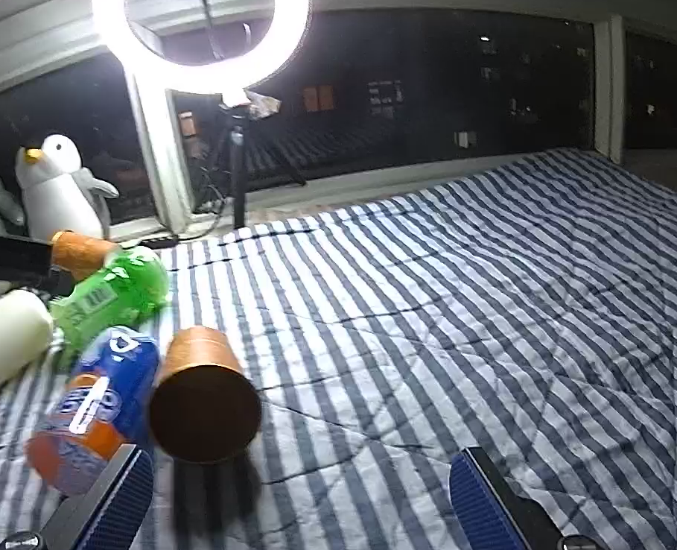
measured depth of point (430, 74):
29.5in
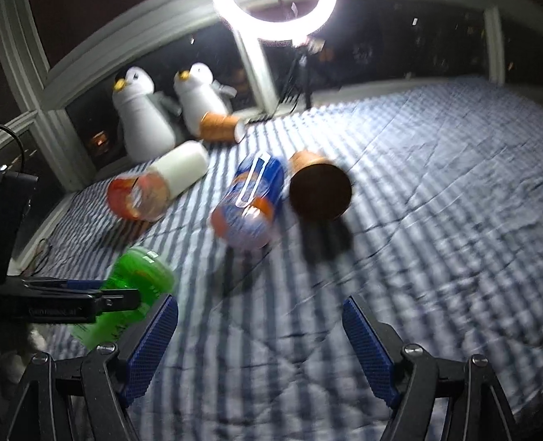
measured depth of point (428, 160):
12.6in
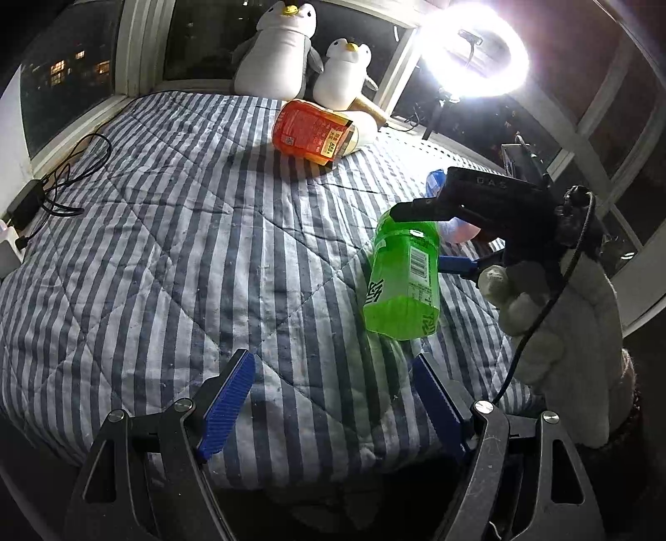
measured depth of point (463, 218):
6.7in
